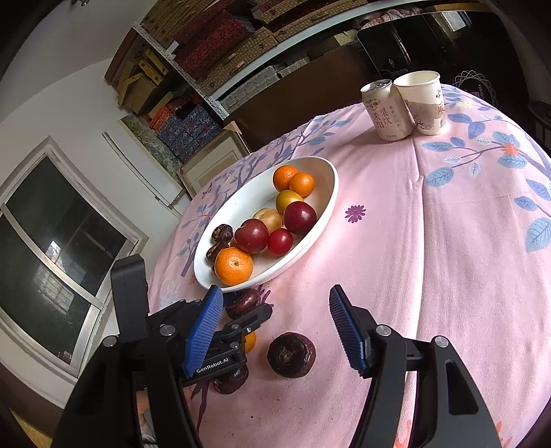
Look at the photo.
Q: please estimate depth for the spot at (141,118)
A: ~126.4cm
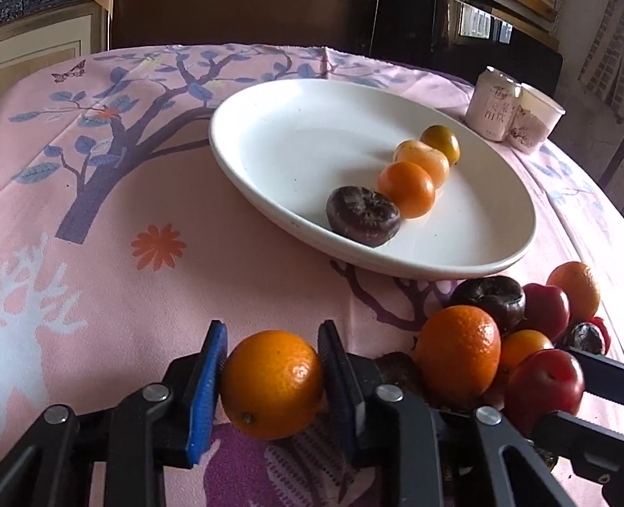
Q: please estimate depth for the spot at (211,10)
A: ~81.8cm
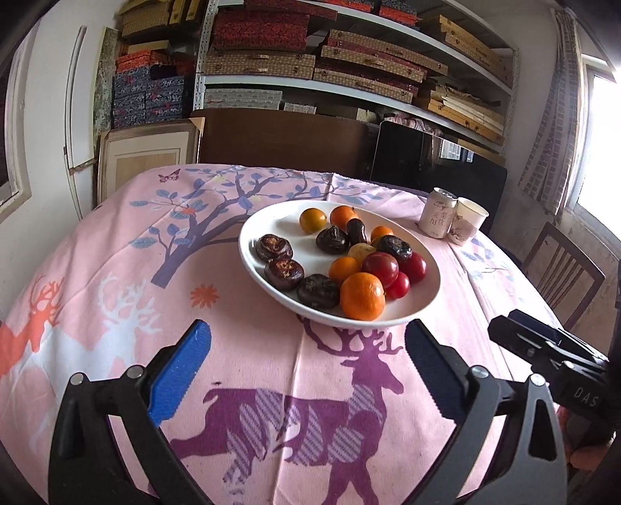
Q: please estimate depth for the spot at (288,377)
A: ~17.7cm
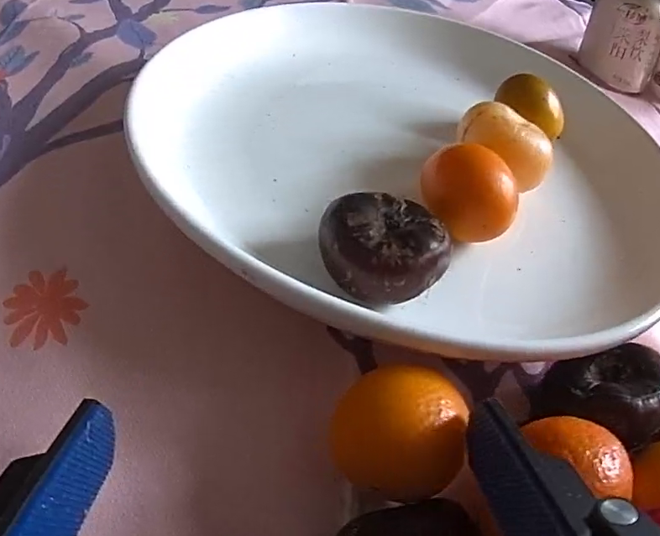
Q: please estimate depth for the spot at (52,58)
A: ~27.4cm
